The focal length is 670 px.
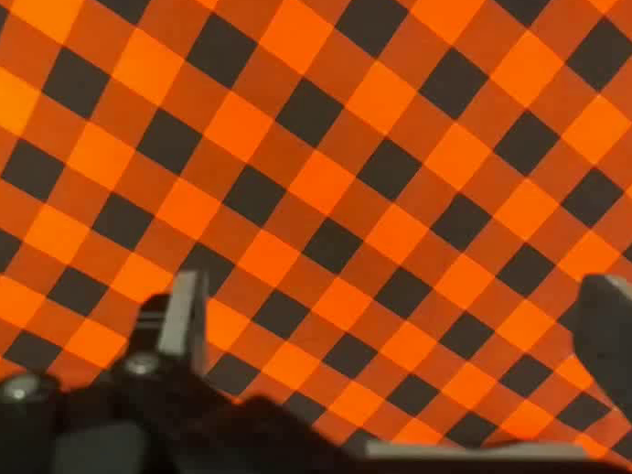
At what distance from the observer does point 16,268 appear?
55.0 centimetres

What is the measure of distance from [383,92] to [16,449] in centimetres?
44.9

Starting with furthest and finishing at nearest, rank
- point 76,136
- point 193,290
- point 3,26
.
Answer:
1. point 76,136
2. point 3,26
3. point 193,290

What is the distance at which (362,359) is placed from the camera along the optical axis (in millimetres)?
637

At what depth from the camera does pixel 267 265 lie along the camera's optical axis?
57.5 centimetres

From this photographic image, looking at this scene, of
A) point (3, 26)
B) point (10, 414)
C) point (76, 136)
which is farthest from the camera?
point (76, 136)

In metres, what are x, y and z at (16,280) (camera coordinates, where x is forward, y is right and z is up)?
(0.556, -0.256, -0.037)

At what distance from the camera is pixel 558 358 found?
2.164ft

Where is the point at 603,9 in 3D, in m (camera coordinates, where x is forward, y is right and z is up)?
(0.497, 0.205, 0.164)

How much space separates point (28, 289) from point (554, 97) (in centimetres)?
45.6

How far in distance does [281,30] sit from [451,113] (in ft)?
0.480

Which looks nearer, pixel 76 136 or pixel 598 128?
pixel 76 136

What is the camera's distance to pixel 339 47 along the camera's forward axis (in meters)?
0.488

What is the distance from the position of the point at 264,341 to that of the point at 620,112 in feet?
1.149

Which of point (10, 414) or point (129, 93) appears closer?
point (10, 414)

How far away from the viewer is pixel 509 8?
48.8 cm

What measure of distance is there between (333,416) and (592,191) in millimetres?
316

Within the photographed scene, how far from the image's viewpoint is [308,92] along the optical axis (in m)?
0.502

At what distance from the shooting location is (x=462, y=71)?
50.8 centimetres

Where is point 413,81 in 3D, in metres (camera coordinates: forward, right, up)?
(0.507, 0.072, 0.116)

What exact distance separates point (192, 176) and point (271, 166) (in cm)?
6.3

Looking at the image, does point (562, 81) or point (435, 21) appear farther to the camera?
point (562, 81)

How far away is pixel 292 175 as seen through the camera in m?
0.535
